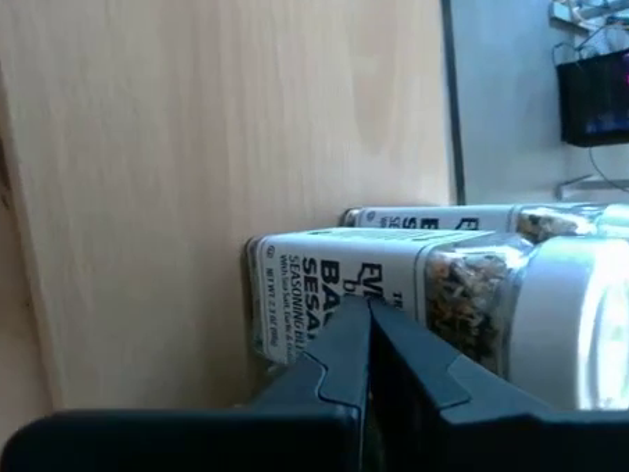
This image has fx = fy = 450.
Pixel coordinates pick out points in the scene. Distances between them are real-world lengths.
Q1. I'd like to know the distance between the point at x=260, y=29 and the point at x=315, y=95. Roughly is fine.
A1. About 3 centimetres, straight-line.

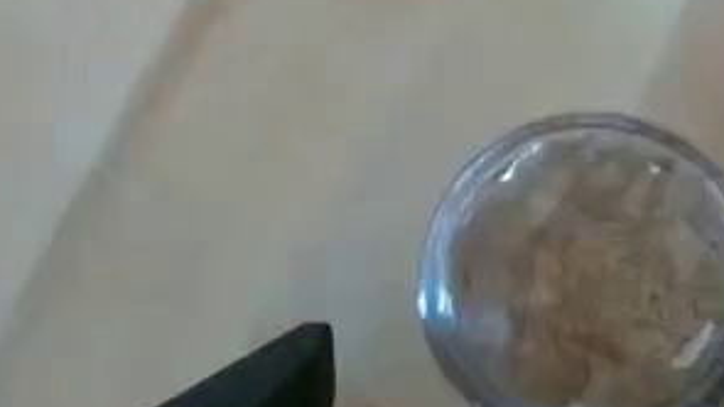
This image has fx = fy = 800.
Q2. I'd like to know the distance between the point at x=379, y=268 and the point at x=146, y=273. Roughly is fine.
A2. About 5 centimetres, straight-line.

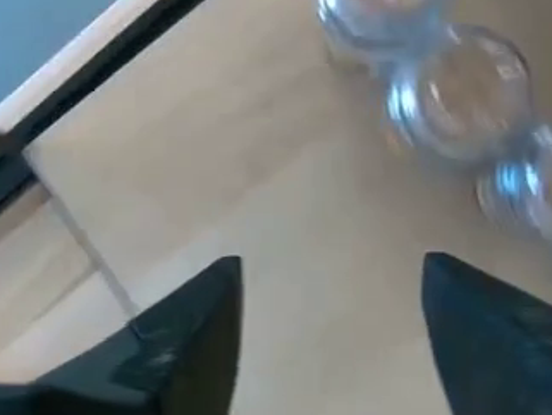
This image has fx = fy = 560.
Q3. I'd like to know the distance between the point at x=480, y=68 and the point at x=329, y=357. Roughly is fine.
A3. About 12 centimetres, straight-line.

